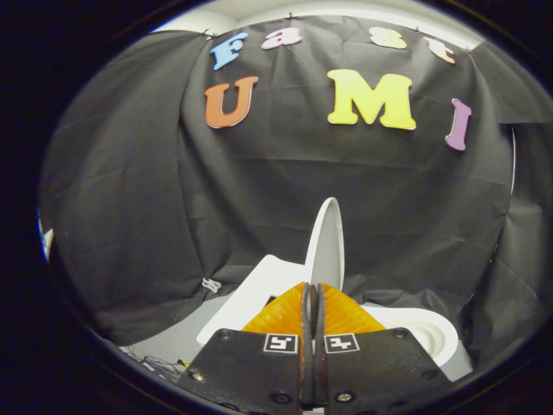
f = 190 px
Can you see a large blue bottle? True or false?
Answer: False.
